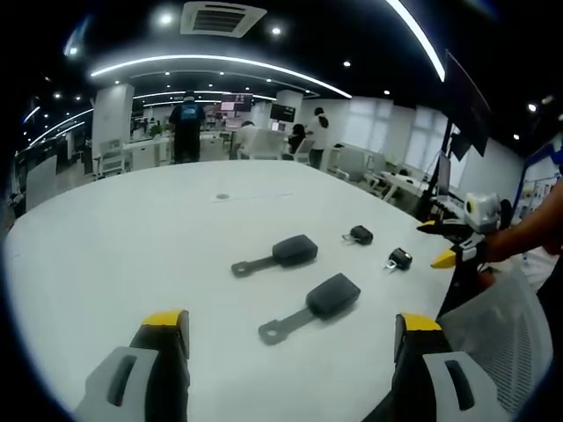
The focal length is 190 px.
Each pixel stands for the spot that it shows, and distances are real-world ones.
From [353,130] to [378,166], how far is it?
2.990 meters

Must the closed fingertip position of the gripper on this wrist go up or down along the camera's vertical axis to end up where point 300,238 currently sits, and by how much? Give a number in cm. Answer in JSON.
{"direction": "up", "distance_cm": 3.5}

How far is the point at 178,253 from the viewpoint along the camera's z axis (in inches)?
11.63

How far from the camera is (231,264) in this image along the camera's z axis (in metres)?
0.304

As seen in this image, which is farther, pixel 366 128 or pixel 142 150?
pixel 366 128

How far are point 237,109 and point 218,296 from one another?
12.639 ft

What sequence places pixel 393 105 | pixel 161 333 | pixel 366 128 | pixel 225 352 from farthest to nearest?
1. pixel 366 128
2. pixel 393 105
3. pixel 225 352
4. pixel 161 333

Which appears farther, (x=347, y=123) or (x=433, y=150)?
(x=347, y=123)

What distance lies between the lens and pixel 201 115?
2.268 m

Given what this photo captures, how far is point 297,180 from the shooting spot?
2.791 ft

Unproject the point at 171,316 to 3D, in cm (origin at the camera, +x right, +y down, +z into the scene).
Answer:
(-6.4, 4.8, 7.7)

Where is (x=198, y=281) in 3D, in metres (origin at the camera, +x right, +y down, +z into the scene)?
(-0.141, 0.085, 0.254)

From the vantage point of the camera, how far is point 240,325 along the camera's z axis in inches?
8.11

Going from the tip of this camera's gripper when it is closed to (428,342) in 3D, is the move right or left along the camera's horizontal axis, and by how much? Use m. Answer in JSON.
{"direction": "right", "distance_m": 0.063}

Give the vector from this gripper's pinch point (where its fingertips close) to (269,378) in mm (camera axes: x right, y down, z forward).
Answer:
(-25, 105, 35)

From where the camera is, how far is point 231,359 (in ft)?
0.536

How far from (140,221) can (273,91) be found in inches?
287.45

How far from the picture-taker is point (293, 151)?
335.9cm

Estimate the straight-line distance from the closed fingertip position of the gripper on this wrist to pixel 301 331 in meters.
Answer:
0.125

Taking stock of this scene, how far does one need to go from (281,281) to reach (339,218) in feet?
1.058

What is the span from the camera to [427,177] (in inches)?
125.56

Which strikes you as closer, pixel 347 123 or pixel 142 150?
pixel 142 150

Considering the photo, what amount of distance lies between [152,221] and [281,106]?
4.246 metres

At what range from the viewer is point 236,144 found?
2.850 meters

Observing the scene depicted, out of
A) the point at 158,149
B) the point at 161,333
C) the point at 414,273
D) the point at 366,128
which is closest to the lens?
the point at 161,333

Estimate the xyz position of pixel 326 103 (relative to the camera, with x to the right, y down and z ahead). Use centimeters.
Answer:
(133.3, -446.6, 557.0)

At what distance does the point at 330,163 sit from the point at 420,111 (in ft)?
10.082
